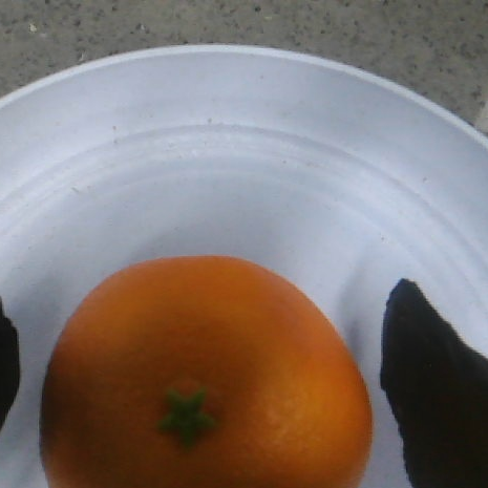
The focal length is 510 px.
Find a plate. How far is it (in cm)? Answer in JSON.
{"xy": [300, 165], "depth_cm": 17.1}
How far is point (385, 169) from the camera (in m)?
0.165
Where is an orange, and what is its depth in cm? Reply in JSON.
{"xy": [203, 385], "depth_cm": 9.4}
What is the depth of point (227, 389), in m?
0.093
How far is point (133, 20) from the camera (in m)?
0.206
